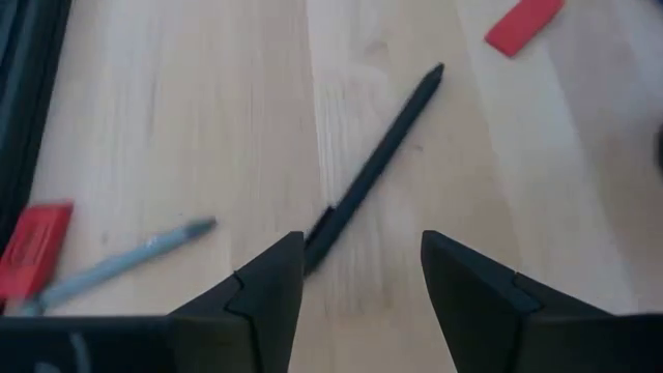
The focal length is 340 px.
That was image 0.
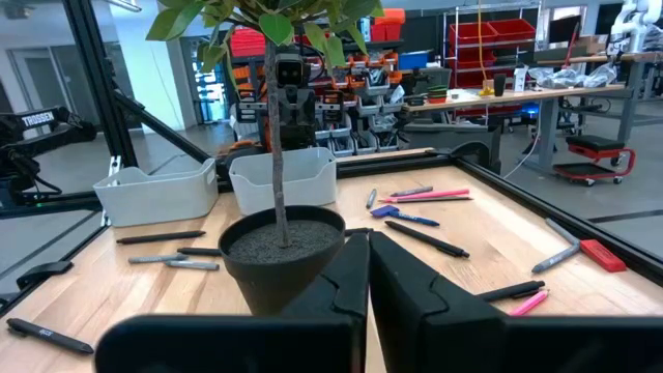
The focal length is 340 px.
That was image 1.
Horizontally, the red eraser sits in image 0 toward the left.
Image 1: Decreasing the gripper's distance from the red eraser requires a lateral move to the right.
